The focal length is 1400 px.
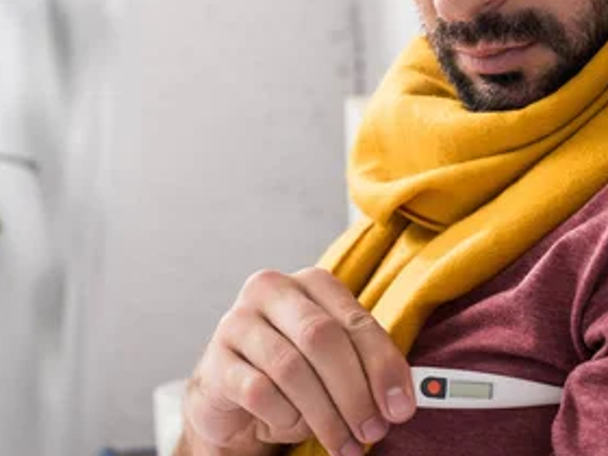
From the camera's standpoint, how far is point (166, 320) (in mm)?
2396

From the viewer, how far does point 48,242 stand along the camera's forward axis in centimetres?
231

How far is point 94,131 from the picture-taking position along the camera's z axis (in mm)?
2215

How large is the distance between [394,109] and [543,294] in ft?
0.73

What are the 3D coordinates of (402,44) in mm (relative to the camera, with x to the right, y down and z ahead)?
(144, -267, 2049)

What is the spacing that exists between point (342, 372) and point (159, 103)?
1578 mm

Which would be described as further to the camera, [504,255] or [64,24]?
[64,24]

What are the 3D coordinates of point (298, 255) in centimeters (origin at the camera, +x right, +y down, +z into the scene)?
(-1, 5, 241)

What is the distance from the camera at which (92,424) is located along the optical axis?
7.68ft

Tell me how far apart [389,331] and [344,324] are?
4 centimetres

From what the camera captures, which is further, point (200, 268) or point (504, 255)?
point (200, 268)

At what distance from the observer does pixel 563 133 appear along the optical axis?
830 mm

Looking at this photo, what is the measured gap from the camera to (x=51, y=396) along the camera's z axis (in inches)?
92.3

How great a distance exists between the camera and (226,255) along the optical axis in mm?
2380

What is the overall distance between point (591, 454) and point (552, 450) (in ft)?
0.15

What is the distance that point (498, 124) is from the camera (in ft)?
2.75

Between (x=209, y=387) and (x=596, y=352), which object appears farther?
(x=209, y=387)

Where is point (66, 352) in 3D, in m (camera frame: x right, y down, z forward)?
(-0.39, 0.21, 2.29)

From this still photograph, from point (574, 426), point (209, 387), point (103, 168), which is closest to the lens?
point (574, 426)

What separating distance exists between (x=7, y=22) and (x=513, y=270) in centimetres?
163

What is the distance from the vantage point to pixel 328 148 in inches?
93.8

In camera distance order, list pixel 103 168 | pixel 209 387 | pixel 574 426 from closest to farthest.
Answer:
pixel 574 426
pixel 209 387
pixel 103 168

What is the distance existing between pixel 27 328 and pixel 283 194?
1.62 feet
